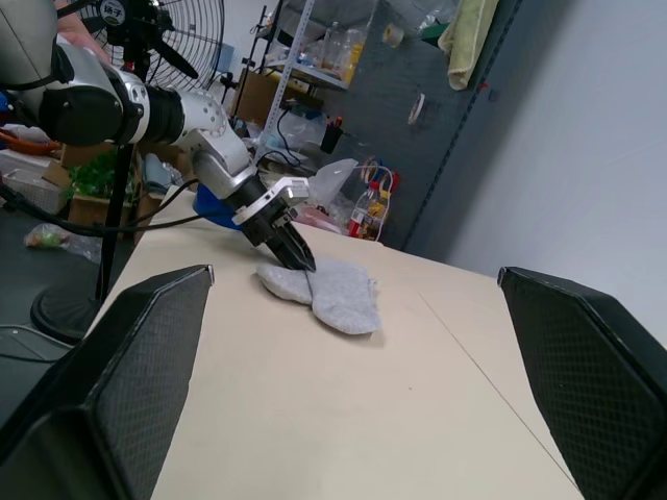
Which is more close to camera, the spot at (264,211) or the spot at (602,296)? spot at (602,296)
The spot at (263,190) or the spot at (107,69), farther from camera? spot at (263,190)
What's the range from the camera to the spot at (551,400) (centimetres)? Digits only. 8.0
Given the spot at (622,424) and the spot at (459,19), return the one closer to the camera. spot at (622,424)
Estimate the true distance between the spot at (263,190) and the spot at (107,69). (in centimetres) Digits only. 18.5
